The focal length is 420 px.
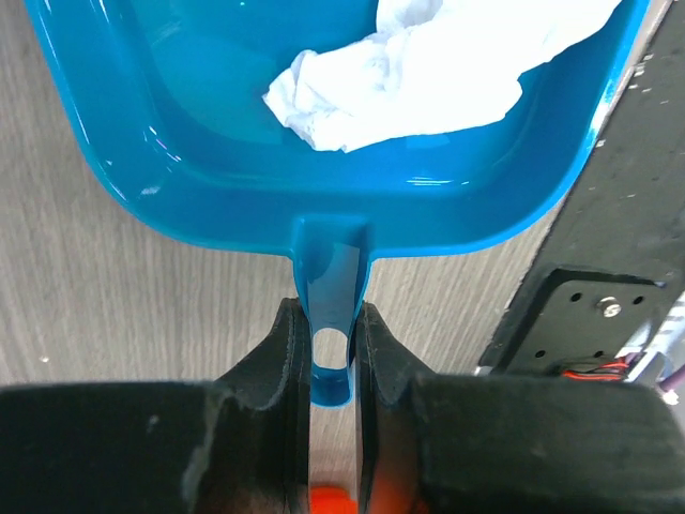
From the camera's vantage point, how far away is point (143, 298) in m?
0.17

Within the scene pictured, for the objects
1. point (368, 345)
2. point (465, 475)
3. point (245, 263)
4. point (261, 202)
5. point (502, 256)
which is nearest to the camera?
point (465, 475)

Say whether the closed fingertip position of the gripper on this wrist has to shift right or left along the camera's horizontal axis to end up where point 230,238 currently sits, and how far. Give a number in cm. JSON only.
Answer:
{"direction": "left", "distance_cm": 2.6}

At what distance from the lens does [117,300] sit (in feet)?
0.56

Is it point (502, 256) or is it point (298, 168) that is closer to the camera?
point (298, 168)

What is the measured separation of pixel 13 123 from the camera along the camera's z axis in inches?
5.04

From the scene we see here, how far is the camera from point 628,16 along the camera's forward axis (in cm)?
8.2

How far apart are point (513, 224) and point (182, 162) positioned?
3.61 inches

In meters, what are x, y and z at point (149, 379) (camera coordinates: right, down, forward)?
(-0.093, 0.057, 0.199)

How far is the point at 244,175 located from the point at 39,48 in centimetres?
6.8

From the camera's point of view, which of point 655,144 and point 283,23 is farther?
point 655,144

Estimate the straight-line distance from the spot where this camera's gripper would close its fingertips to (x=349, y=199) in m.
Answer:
0.04

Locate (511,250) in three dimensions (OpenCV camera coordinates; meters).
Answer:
(0.078, -0.004, 0.195)

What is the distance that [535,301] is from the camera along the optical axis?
0.22m

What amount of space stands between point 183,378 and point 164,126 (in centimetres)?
13.2

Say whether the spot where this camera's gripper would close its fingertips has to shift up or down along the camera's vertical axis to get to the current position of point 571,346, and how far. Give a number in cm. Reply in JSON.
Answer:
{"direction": "down", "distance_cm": 3.2}

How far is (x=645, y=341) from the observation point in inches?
9.69

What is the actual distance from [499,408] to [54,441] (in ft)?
0.11

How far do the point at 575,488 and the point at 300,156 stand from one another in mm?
108

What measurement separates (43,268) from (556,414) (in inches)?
7.09

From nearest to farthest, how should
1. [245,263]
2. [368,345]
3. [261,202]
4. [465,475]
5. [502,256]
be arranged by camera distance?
[465,475]
[368,345]
[261,202]
[245,263]
[502,256]

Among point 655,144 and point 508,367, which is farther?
point 508,367

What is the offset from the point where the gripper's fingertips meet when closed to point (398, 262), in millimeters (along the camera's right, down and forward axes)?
(28, -17, 38)

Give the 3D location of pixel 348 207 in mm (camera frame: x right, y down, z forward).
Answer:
(1, -15, 118)

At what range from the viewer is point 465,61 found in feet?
0.28

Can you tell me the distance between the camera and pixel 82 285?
0.16m

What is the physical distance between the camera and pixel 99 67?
95 mm
